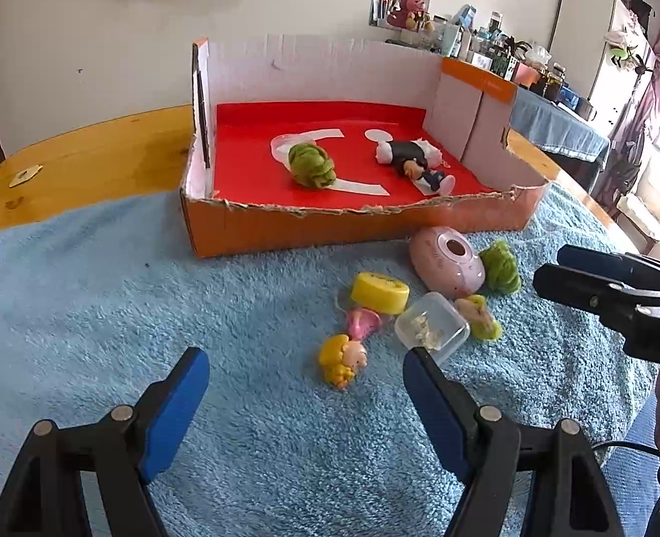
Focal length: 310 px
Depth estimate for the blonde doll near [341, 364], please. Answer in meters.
~0.127 meters
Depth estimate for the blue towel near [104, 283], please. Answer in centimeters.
~14.8 centimeters
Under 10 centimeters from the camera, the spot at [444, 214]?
no
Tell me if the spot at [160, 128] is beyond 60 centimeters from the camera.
no
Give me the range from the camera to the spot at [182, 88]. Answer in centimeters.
~97.4 centimeters
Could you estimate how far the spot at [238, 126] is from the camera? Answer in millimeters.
~293 millimeters
